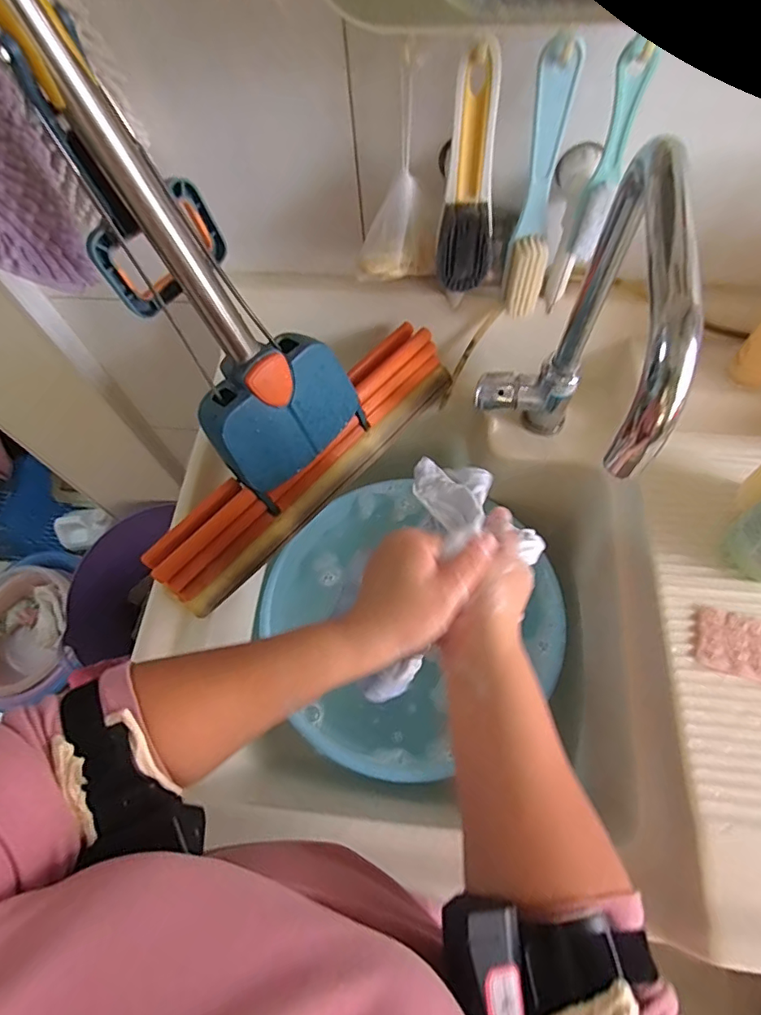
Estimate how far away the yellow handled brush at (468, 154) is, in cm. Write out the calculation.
Opposite edges: (475, 43), (462, 296)
True size across the view ≈ 21.4 cm
Apparent size = √((475 − 462)² + (296 − 43)²) = 253 px
Focal length ≈ 510 px
Depth = focal length × true size / apparent size = 510 × 21.4 / 253 = 43.1 cm
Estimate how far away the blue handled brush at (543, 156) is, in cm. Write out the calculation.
Opposite edges: (566, 31), (516, 317)
True size across the view ≈ 25.1 cm
Apparent size = √((566 − 516)² + (317 − 31)²) = 290 px
Depth = focal length × true size / apparent size = 510 × 25.1 / 290 = 44.1 cm
